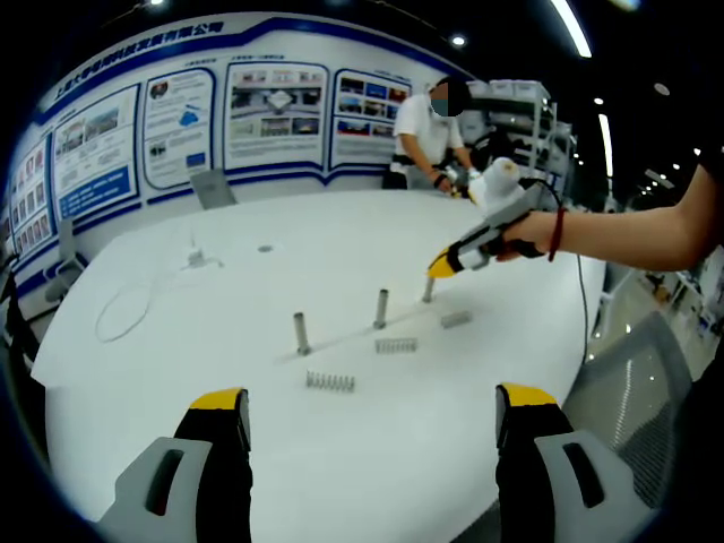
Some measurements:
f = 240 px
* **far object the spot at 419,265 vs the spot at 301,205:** The spot at 301,205
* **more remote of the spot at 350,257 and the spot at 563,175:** The spot at 563,175
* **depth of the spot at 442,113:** 120 centimetres
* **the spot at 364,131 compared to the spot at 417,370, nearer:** The spot at 417,370
